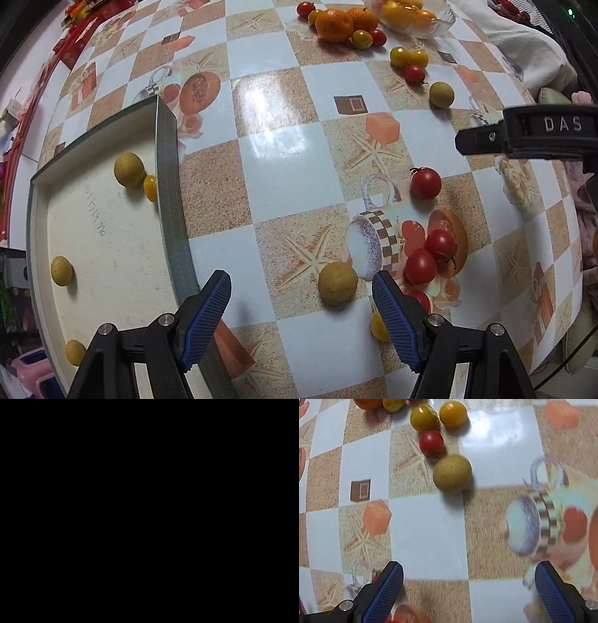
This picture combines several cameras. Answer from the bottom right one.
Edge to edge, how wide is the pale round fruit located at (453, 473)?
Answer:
I'd say 2.6cm.
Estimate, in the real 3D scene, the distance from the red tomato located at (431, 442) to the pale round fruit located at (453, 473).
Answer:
About 3.2cm apart.
